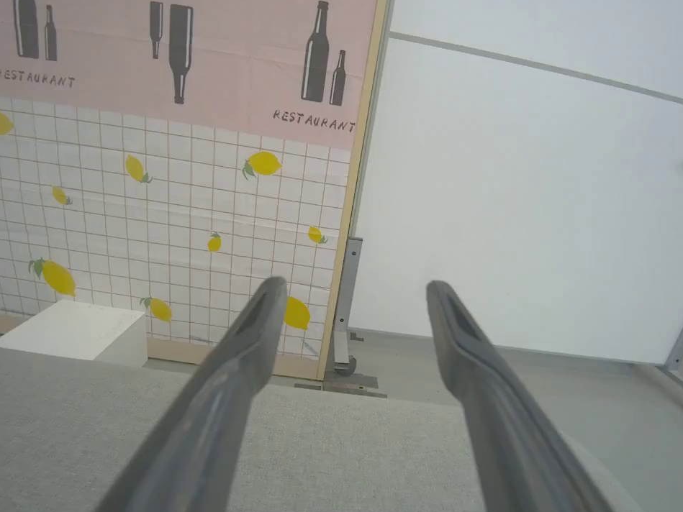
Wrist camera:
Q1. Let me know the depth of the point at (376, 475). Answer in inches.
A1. 12.5

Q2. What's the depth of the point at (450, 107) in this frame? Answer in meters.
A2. 0.886

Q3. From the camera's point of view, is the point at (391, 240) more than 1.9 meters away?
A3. no

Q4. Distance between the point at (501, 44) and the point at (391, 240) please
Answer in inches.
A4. 21.5

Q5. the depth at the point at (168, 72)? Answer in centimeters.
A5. 72.3

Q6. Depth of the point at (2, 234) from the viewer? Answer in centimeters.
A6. 83.9

